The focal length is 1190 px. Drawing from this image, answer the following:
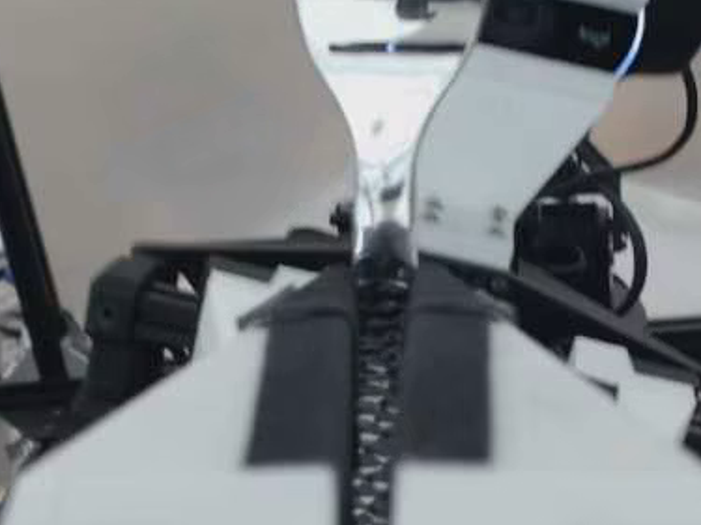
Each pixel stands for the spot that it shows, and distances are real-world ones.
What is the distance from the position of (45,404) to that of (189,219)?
0.16 metres

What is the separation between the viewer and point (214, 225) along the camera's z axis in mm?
831

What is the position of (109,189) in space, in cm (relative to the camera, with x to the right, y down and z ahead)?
(-15.9, -4.8, 79.3)

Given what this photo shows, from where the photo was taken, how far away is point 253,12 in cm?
76.3

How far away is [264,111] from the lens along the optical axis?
0.80 metres

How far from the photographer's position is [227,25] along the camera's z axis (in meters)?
0.76

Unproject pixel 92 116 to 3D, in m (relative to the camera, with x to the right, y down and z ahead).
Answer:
(-0.165, -0.093, 0.769)

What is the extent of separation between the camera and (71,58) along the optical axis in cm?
74.8

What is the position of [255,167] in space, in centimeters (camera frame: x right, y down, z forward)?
(-6.5, -6.5, 81.7)

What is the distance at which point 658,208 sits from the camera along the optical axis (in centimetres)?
94.0

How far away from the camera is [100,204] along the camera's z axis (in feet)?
2.61

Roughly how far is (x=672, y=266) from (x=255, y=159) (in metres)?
0.31

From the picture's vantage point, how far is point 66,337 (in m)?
0.80

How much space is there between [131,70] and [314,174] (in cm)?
14.5

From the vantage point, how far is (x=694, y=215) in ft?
3.04
